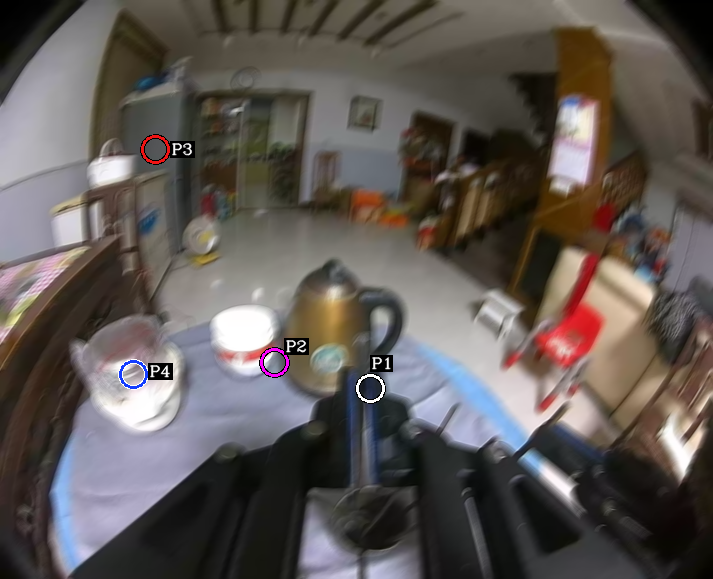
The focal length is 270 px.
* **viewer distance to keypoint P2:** 54 centimeters
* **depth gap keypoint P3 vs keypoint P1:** 162 centimeters
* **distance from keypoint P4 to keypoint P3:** 264 centimeters
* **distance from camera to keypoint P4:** 28 centimeters
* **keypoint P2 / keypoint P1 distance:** 48 centimeters
